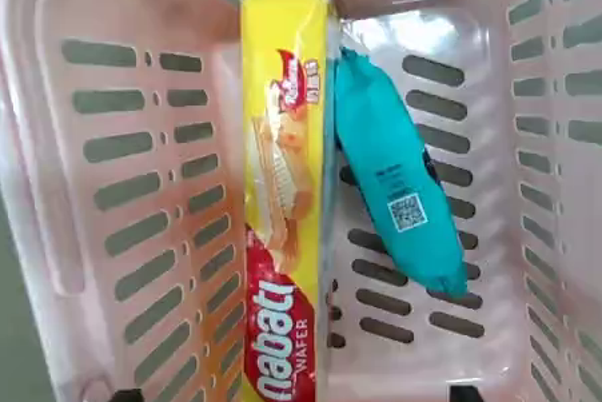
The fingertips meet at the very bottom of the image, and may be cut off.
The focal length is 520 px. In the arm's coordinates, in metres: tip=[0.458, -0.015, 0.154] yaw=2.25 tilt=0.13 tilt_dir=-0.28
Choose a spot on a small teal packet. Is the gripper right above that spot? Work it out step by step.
Small teal packet: at (391, 191)
Spot straight below the gripper: (328, 305)
Gap right in the image ≈ 0.026 m
Gap up in the image ≈ 0.045 m
Image right, in the arm's axes = (cos(yaw), sin(yaw)) = (cos(2.25), sin(2.25)) = (-0.628, 0.778)
Image up, in the arm's axes = (-sin(yaw), cos(yaw)) = (-0.778, -0.628)
Move = gap right * image right + gap up * image up = 0.026 * (-0.628, 0.778) + 0.045 * (-0.778, -0.628) = (-0.051, -0.008) m
Goal = tip + move = (0.458, -0.015) + (-0.051, -0.008) = (0.407, -0.023) m
Length of the move = sqrt((-0.051)^2 + (-0.008)^2) = 0.052 m
Lined up (within 0.02 m)? 0.052 >= 0.02, so no
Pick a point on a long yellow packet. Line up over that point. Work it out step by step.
Long yellow packet: at (282, 314)
Spot straight below the gripper: (328, 305)
Gap right in the image ≈ -0.017 m
Gap up in the image ≈ 0.002 m
Image right, in the arm's axes = (cos(yaw), sin(yaw)) = (cos(2.25), sin(2.25)) = (-0.628, 0.778)
Image up, in the arm's axes = (-sin(yaw), cos(yaw)) = (-0.778, -0.628)
Move = gap right * image right + gap up * image up = -0.017 * (-0.628, 0.778) + 0.002 * (-0.778, -0.628) = (0.009, -0.014) m
Goal = tip + move = (0.458, -0.015) + (0.009, -0.014) = (0.467, -0.029) m
Length of the move = sqrt(0.009^2 + (-0.014)^2) = 0.017 m
Already lined up (within 0.02 m)? 0.017 < 0.02, so yes
